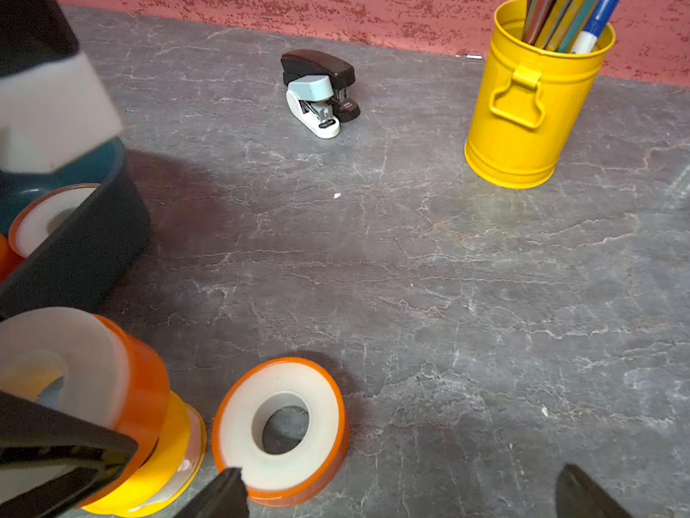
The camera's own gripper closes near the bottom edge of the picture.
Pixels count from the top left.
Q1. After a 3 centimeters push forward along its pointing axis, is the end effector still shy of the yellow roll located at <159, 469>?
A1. Yes

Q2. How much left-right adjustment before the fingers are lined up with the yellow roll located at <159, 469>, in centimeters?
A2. For the yellow roll located at <159, 469>: 11.5 centimeters to the left.

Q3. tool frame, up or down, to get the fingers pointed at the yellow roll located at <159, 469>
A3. In the tool frame, the vertical direction toward the yellow roll located at <159, 469> is down.

